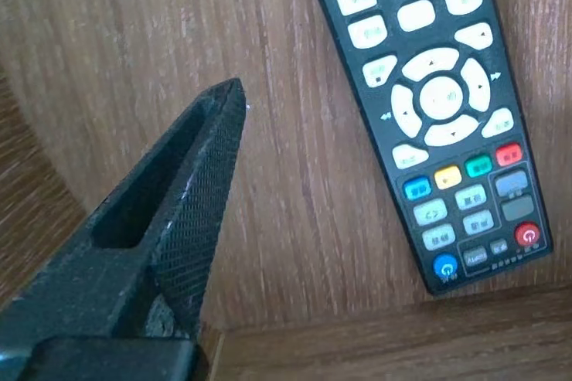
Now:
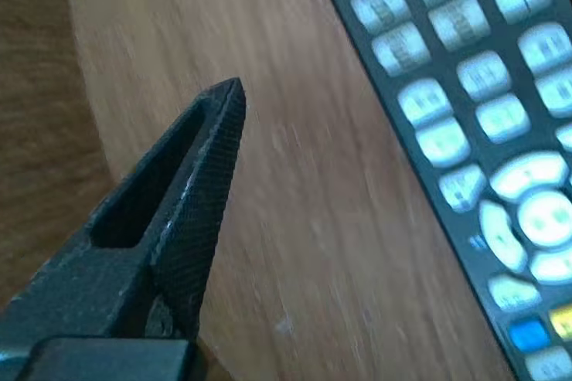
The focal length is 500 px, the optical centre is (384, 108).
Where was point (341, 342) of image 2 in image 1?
[227, 213]
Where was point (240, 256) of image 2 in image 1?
[134, 133]
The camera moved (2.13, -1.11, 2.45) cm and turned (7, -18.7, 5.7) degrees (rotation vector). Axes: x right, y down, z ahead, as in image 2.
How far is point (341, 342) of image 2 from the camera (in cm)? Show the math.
Same point in image 1: (227, 213)
Lens distortion: small
With the camera's turn undone = (227, 213) rotated by (-7, 18.7, -5.7) degrees = (407, 280)
Shift in x = 407 - 341 = 66 px
Pixels from centre = 407 - 384 = 23 px
Depth = (focal length * move right - pixels from centre * move ahead) / shift = (500 * 2.13 - 23 * 2.45) / 66 = (1065 - 56.35) / 66 = 1008.65 / 66 = 15.3 cm
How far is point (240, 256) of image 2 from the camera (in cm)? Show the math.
Same point in image 1: (134, 133)
Lens distortion: small
With the camera's turn undone = (134, 133) rotated by (-7, 18.7, -5.7) degrees = (319, 205)
Shift in x = 319 - 240 = 79 px
Pixels from centre = 319 - 384 = -65 px
Depth = (focal length * move right - pixels from centre * move ahead) / shift = (500 * 2.13 - (-65) * 2.45) / 79 = (1065 - (-159.25)) / 79 = 1224.25 / 79 = 15.5 cm
